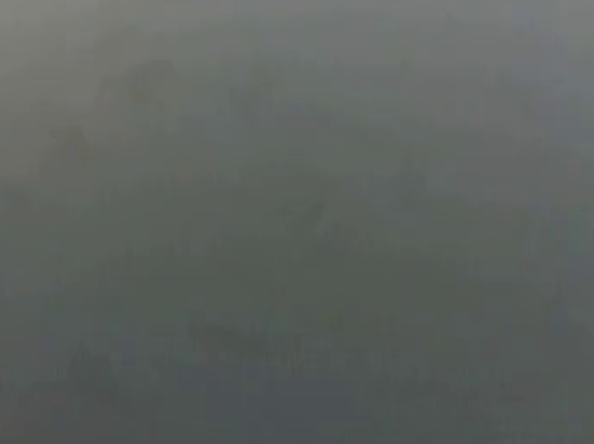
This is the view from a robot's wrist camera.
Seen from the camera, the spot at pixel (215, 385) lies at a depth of 25.3 cm.
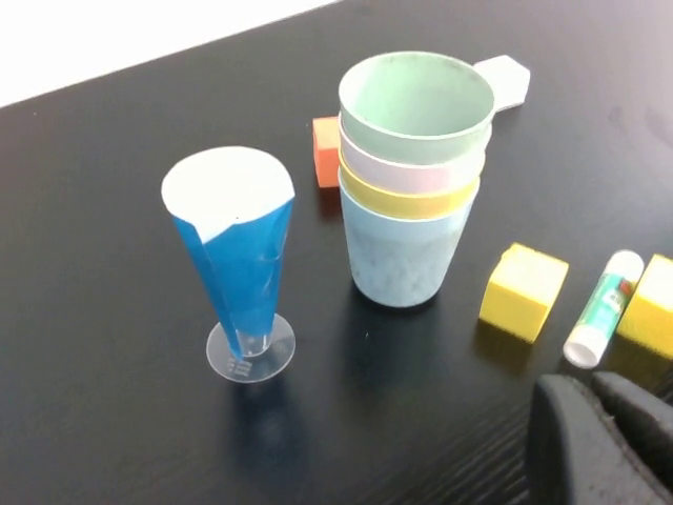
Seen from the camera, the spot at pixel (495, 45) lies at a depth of 63.5 cm.
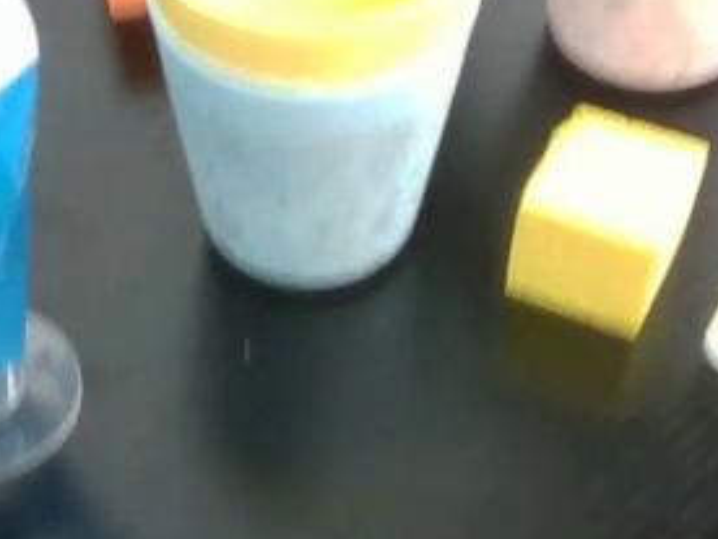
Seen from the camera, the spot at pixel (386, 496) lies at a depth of 38.1 cm.
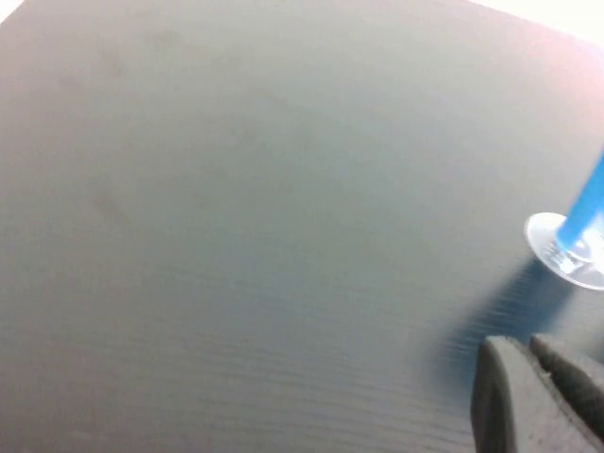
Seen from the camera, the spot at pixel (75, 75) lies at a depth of 30.1 cm.
